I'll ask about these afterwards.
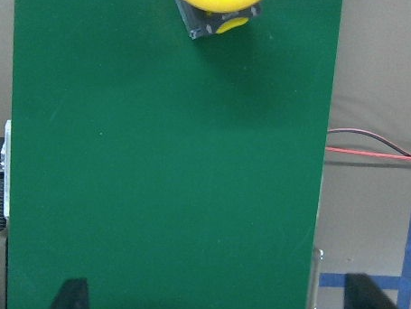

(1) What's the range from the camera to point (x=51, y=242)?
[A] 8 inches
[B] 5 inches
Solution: A
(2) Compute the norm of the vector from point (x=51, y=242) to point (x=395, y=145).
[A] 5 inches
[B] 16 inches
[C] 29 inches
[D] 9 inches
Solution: D
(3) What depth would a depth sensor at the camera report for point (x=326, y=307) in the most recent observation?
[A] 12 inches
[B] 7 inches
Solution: A
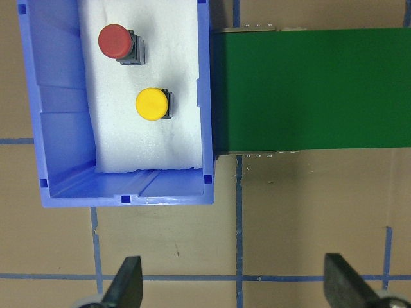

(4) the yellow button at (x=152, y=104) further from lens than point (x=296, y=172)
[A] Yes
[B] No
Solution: B
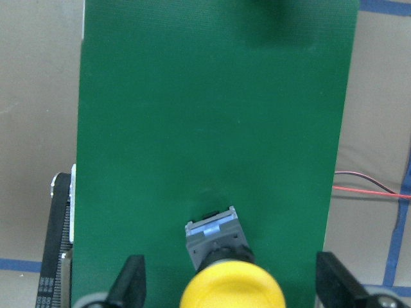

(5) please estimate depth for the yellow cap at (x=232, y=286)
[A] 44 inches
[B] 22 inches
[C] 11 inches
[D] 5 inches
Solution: D
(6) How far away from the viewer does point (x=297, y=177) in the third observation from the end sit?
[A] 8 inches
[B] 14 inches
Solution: A
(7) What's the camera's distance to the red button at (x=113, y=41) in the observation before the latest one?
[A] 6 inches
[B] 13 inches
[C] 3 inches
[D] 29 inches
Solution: B
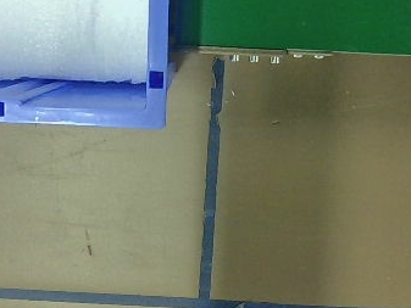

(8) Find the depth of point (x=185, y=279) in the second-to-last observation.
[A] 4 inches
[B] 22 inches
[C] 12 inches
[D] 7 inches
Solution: D
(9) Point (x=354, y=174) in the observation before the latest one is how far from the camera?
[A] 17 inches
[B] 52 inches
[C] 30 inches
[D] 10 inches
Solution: D
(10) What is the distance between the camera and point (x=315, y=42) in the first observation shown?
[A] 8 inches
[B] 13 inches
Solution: A
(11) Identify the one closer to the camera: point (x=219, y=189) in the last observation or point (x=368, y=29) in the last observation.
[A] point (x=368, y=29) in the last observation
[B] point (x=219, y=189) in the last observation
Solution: A
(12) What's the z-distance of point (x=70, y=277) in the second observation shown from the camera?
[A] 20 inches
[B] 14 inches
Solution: A
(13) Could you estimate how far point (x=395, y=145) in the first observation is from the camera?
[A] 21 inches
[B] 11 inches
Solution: B
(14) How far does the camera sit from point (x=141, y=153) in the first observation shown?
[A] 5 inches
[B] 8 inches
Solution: B
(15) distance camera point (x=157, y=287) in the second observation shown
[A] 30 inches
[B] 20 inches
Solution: B
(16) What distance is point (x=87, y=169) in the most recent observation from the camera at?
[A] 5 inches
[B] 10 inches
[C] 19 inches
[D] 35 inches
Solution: C
